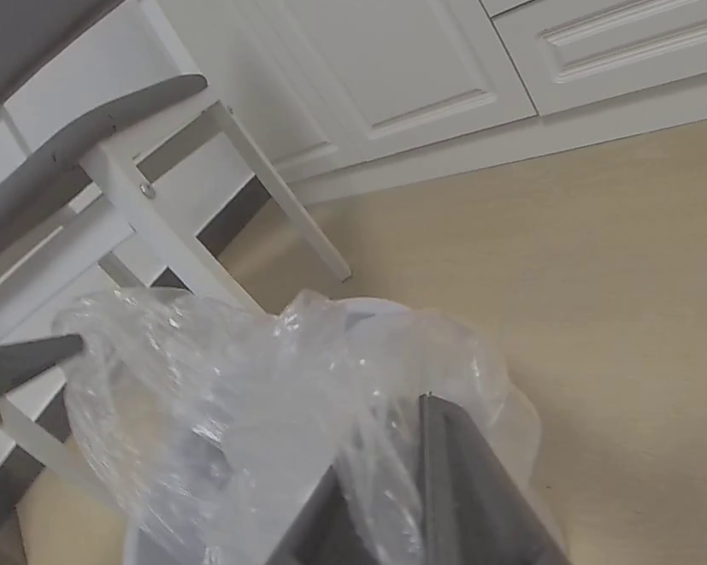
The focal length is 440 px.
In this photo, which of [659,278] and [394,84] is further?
[394,84]

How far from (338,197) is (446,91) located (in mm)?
465

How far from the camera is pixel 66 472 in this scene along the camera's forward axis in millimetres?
488

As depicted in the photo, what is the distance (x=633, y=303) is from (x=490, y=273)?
207 millimetres

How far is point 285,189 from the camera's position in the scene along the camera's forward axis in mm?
720

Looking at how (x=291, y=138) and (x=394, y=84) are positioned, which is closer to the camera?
(x=394, y=84)

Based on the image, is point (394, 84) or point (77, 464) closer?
point (77, 464)

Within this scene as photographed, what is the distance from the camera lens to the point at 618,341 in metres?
0.40

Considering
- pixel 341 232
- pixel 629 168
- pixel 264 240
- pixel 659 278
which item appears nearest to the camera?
pixel 659 278

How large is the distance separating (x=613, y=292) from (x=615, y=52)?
33.6 cm

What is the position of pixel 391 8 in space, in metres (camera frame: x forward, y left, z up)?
(0.603, -0.054, 0.424)

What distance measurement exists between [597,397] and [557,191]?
349 mm

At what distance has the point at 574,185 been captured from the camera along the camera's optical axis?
1.970 feet

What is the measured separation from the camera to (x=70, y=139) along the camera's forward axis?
28.0 cm

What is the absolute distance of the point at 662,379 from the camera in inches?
13.68

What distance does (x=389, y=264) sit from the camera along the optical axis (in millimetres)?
765

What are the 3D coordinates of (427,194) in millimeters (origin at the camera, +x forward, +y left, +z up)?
(862, -146, 173)

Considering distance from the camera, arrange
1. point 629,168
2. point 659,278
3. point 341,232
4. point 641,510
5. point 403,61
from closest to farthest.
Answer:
1. point 641,510
2. point 659,278
3. point 629,168
4. point 403,61
5. point 341,232

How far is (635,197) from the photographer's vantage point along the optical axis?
19.82 inches

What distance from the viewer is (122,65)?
108.4 cm

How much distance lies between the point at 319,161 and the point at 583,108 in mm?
607

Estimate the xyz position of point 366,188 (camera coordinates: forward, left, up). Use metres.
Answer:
(1.008, -0.029, 0.214)

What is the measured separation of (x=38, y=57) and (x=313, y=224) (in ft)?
1.71
